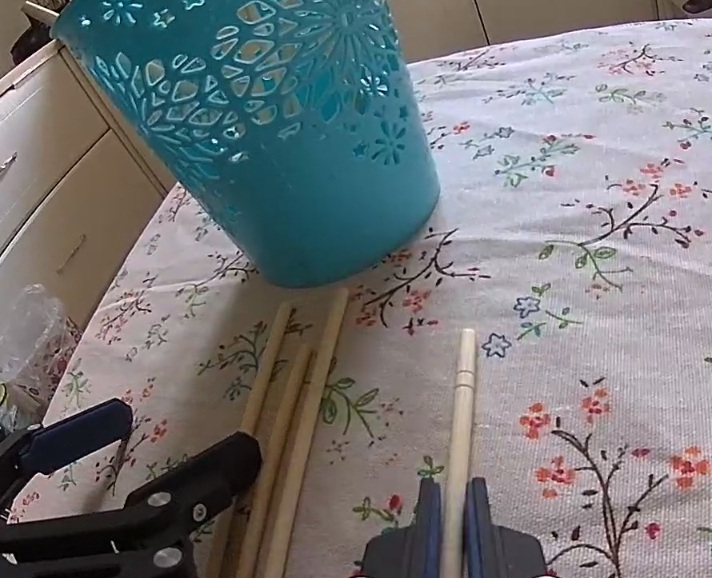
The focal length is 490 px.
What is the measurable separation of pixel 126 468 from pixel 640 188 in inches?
9.93

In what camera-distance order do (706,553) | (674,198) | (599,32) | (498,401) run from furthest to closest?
(599,32) > (674,198) > (498,401) > (706,553)

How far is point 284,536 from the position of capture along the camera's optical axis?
136 mm

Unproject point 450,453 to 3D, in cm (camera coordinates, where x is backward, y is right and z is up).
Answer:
(-12.7, 2.5, -4.5)

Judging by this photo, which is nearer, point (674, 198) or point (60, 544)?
point (60, 544)

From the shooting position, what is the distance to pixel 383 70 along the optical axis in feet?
0.573

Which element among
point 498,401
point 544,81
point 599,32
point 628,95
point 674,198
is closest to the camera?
point 498,401

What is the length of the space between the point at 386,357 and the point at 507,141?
13.8cm

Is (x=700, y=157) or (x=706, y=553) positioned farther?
(x=700, y=157)

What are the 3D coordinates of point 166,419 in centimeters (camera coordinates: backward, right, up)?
(-20.5, -8.7, -5.4)

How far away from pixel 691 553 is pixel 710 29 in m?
0.351

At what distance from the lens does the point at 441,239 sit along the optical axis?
203 millimetres

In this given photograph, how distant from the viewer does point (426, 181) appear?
215 millimetres

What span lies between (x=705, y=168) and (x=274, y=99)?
172 mm

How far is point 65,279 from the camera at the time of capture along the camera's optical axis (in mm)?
1217

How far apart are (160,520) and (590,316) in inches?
5.51

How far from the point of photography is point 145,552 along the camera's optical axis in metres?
0.095

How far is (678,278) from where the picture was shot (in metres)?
0.137

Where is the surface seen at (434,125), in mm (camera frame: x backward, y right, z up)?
(-283, 43, 99)

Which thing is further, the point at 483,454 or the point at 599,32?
the point at 599,32

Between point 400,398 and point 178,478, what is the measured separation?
7.5cm

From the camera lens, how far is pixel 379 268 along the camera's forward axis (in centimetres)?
20.9

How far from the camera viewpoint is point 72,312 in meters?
1.225
